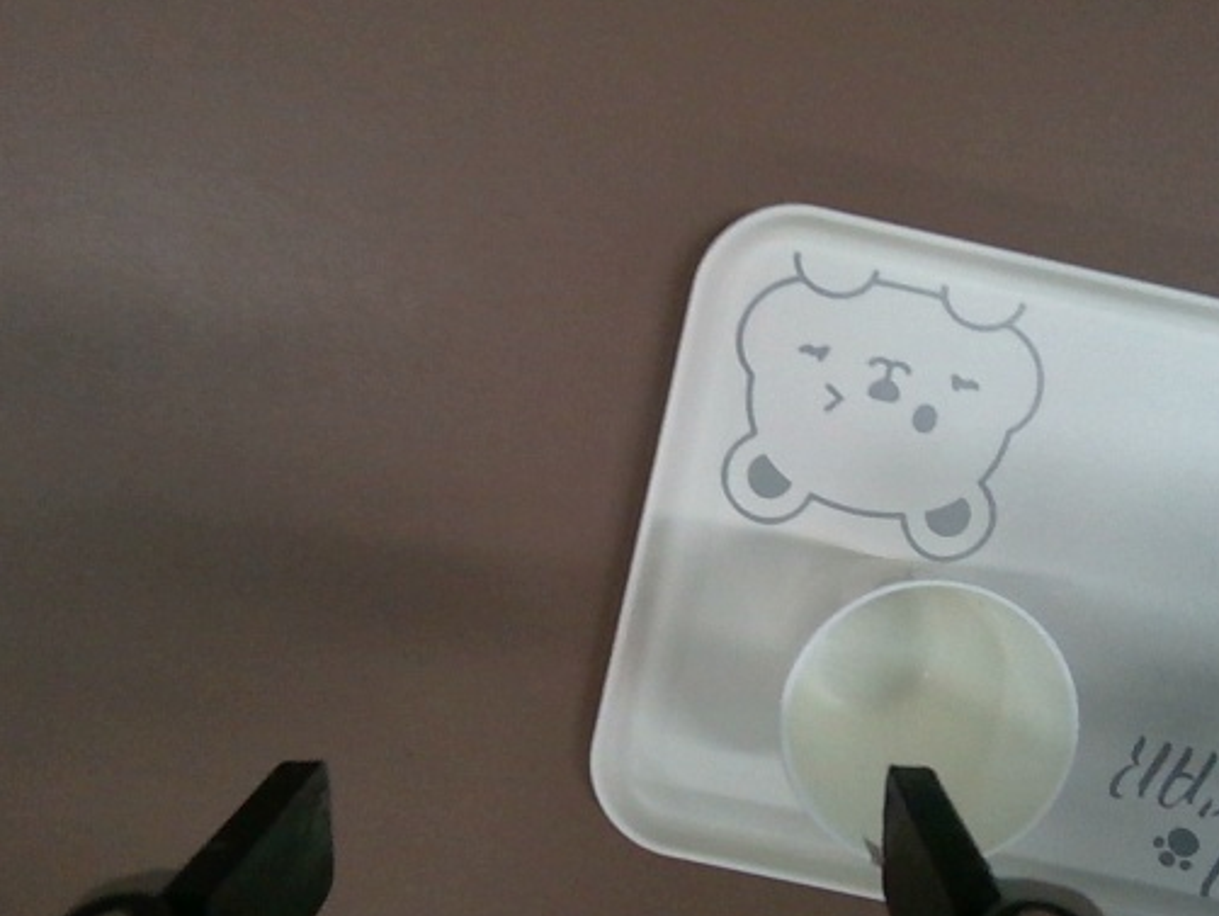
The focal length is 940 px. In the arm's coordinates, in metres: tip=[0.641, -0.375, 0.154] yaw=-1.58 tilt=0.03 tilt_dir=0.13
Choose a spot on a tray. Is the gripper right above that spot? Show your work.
Tray: pixel (1188, 479)
Spot straight below the gripper: (638, 619)
Offset right in the image ≈ 0.188 m
Offset up in the image ≈ 0.043 m
Image right, in the arm's axes = (cos(yaw), sin(yaw)) = (cos(-1.58), sin(-1.58)) = (-0.009, -1.000)
Image up, in the arm's axes = (-sin(yaw), cos(yaw)) = (1.000, -0.009)
Move = offset right · image right + offset up · image up = 0.188 · (-0.009, -1.000) + 0.043 · (1.000, -0.009) = (0.041, -0.188) m
New position = tip + move = (0.641, -0.375) + (0.041, -0.188) = (0.682, -0.563) m
Length of the move = √(0.041² + (-0.188)²) = 0.192 m
Lined up (within 0.02 m)? 0.192 ≥ 0.02, so no
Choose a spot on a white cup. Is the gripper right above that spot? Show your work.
White cup: pixel (931, 674)
Spot straight below the gripper: (638, 619)
Offset right in the image ≈ 0.100 m
Offset up in the image ≈ -0.022 m
Image right, in the arm's axes = (cos(yaw), sin(yaw)) = (cos(-1.58), sin(-1.58)) = (-0.009, -1.000)
Image up, in the arm's axes = (-sin(yaw), cos(yaw)) = (1.000, -0.009)
Move = offset right · image right + offset up · image up = 0.100 · (-0.009, -1.000) + (-0.022) · (1.000, -0.009) = (-0.023, -0.100) m
New position = tip + move = (0.641, -0.375) + (-0.023, -0.100) = (0.618, -0.475) m
Length of the move = √((-0.023)² + (-0.100)²) = 0.103 m
Lined up (within 0.02 m)? 0.103 ≥ 0.02, so no
